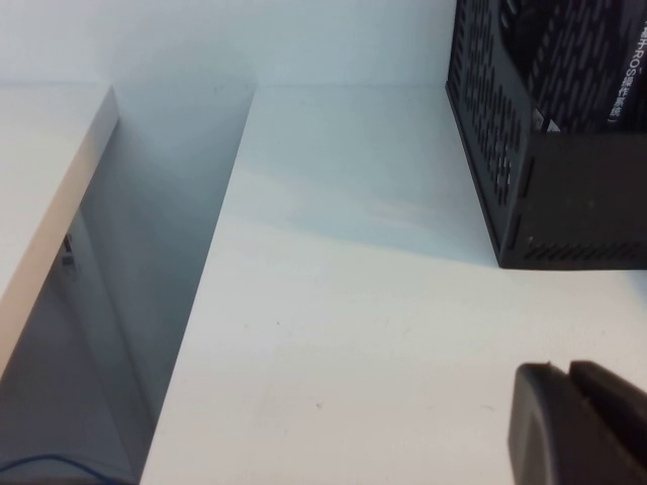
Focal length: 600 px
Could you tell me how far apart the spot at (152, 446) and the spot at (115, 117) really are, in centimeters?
Around 38.8 cm
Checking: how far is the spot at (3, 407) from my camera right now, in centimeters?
Around 79.4 cm
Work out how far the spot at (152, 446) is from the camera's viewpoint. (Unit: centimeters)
Around 27.9 cm
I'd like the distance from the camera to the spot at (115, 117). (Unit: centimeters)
Around 58.0 cm
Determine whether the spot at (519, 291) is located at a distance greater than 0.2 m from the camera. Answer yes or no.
Yes
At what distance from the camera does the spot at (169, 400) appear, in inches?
Around 11.7 in
